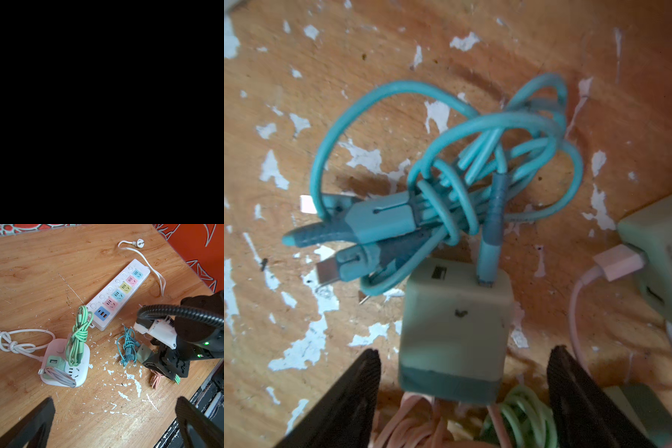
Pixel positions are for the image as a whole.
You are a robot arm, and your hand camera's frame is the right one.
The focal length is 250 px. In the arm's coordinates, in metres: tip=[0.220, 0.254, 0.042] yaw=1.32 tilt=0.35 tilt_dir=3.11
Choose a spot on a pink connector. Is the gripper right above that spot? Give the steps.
Pink connector: at (619, 263)
Where the gripper would land: (461, 359)
Gap right in the picture ≈ 0.060 m
Gap up in the picture ≈ 0.033 m
Picture right, in the arm's axes = (cos(yaw), sin(yaw)) = (cos(1.32), sin(1.32)) = (0.248, 0.969)
Picture up, in the arm's axes = (-sin(yaw), cos(yaw)) = (-0.969, 0.248)
Move = gap right * picture right + gap up * picture up = 0.060 * (0.248, 0.969) + 0.033 * (-0.969, 0.248) = (-0.017, 0.066) m
Goal = tip + move = (0.220, 0.254) + (-0.017, 0.066) = (0.203, 0.320) m
Distance to move = sqrt((-0.017)^2 + 0.066^2) = 0.068 m
Lined up (within 0.02 m)? 0.068 >= 0.02, so no
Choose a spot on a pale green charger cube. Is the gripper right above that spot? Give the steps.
Pale green charger cube: at (455, 326)
Where the gripper would land: (461, 359)
Gap right in the picture ≈ -0.002 m
Gap up in the picture ≈ 0.014 m
Picture right, in the arm's axes = (cos(yaw), sin(yaw)) = (cos(1.32), sin(1.32)) = (0.248, 0.969)
Picture up, in the arm's axes = (-sin(yaw), cos(yaw)) = (-0.969, 0.248)
Move = gap right * picture right + gap up * picture up = -0.002 * (0.248, 0.969) + 0.014 * (-0.969, 0.248) = (-0.014, 0.002) m
Goal = tip + move = (0.220, 0.254) + (-0.014, 0.002) = (0.206, 0.256) m
Distance to move = sqrt((-0.014)^2 + 0.002^2) = 0.014 m
Lined up (within 0.02 m)? 0.014 < 0.02, so yes
